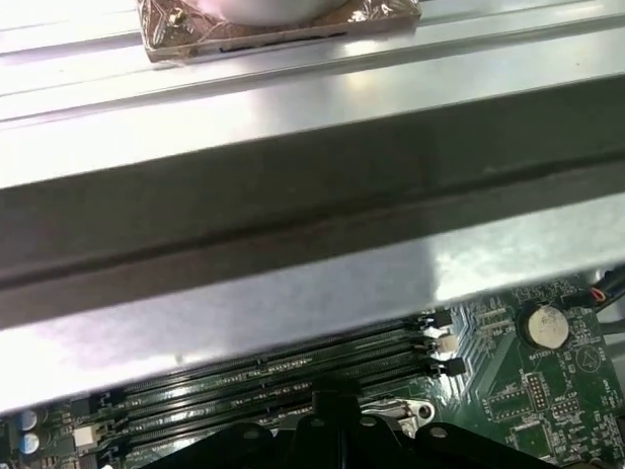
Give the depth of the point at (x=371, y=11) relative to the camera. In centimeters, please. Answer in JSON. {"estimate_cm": 22}
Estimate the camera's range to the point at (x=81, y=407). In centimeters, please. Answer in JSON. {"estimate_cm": 15}
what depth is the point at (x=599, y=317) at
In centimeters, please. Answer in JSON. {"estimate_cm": 21}
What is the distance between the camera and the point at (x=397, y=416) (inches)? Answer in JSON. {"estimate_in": 7}
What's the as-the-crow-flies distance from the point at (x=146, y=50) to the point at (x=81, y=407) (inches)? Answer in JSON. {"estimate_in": 7}
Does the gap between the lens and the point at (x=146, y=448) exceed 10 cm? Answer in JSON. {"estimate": true}
